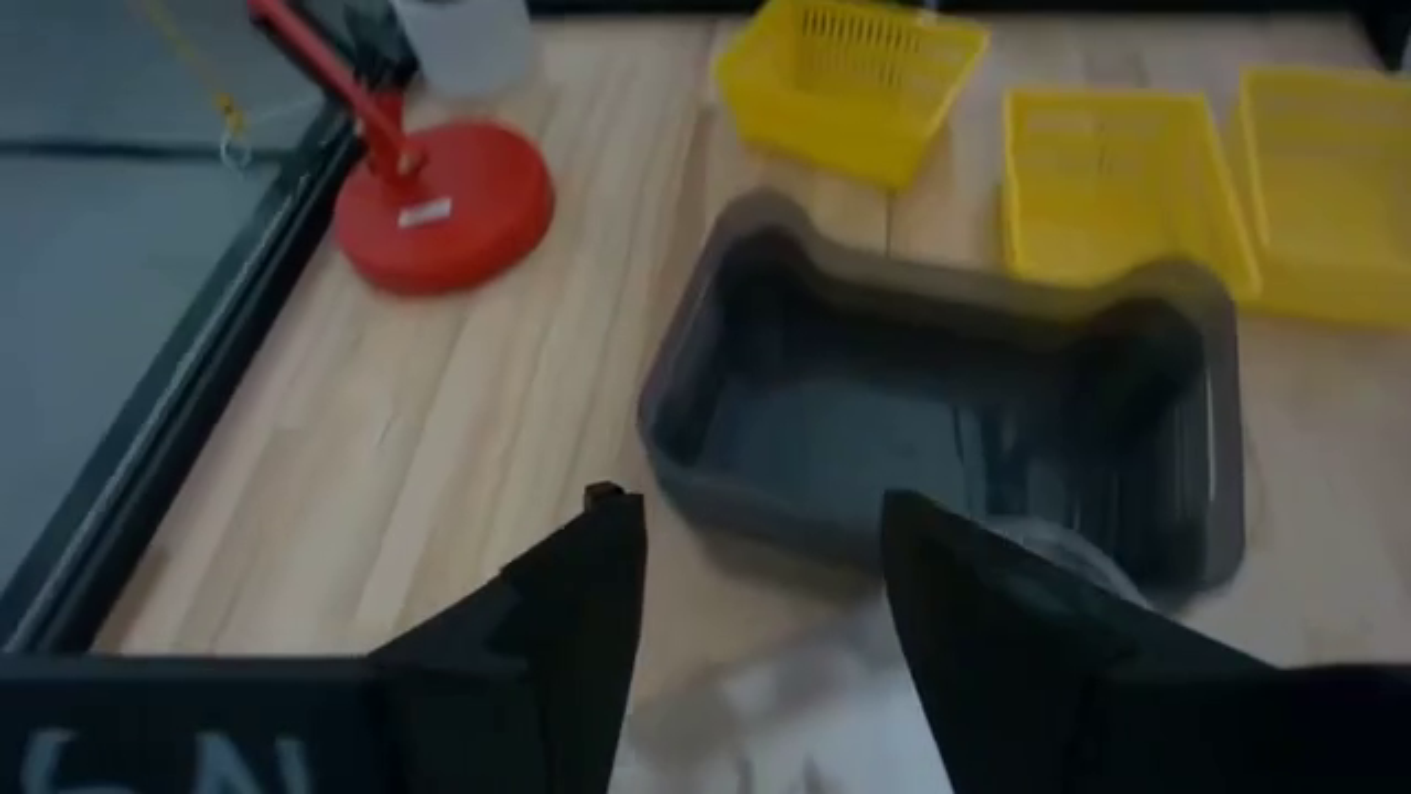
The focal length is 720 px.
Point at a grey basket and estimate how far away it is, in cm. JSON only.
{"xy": [949, 409], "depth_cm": 38.2}
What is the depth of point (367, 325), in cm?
45.2
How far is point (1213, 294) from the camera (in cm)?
26.4
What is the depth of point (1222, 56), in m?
0.529
